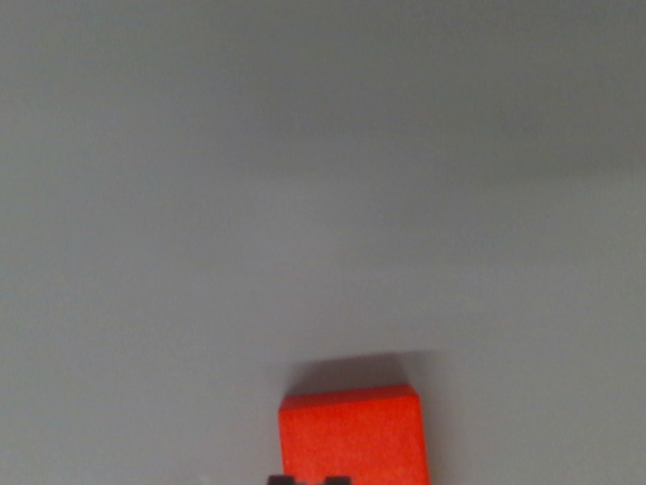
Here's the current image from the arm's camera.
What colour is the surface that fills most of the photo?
The surface is grey.

How far away does the block near (x=354, y=460) sit from the point where this was shot? In mm, please. No need to be exact. Use a full sentence.
The picture puts the block near (x=354, y=460) at a depth of 240 millimeters.

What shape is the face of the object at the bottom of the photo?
Roughly square

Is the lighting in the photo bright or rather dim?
Rather dim

Distance of the tabletop near (x=282, y=181) from camera < 100 millimeters?
No.

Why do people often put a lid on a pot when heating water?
A lid keeps the heat in, so the water boils sooner.

